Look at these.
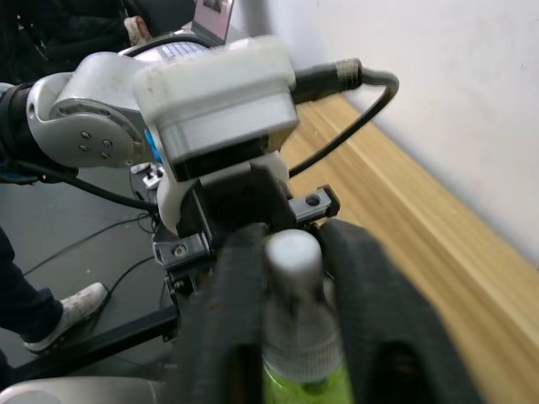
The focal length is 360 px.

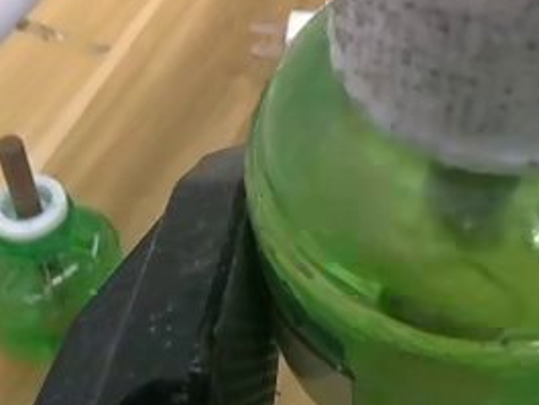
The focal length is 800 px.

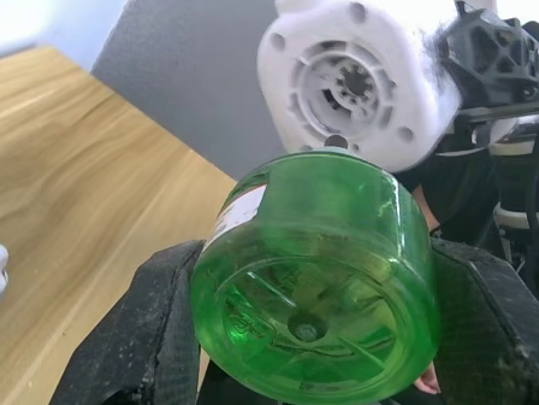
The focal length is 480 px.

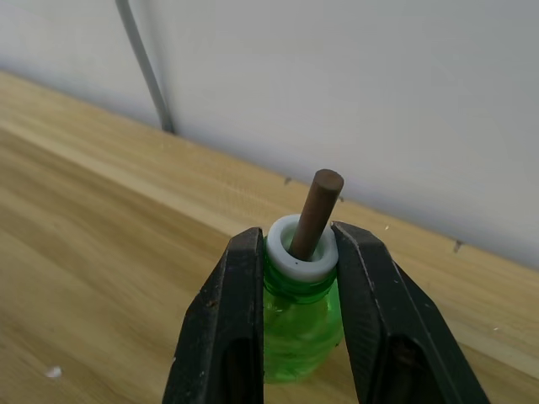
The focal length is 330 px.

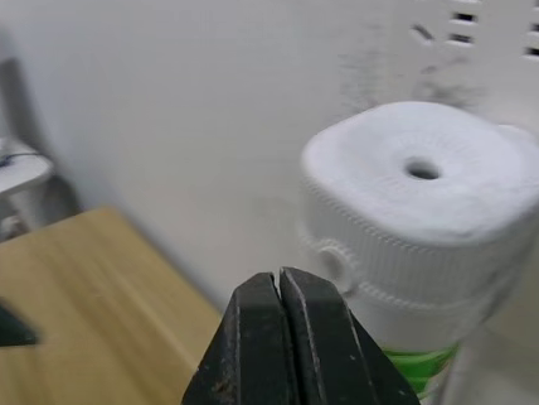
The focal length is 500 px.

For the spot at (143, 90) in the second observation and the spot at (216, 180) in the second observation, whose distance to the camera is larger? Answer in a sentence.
Of the spot at (143, 90) in the second observation and the spot at (216, 180) in the second observation, the one farther from the camera is the spot at (143, 90) in the second observation.
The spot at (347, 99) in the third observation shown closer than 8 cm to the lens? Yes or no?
No.
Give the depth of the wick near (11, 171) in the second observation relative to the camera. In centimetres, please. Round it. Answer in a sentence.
The z-distance from the camera to the wick near (11, 171) in the second observation is 24 cm.
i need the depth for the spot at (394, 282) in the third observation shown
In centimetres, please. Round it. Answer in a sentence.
From where the picture was taken, the spot at (394, 282) in the third observation shown is about 7 cm away.
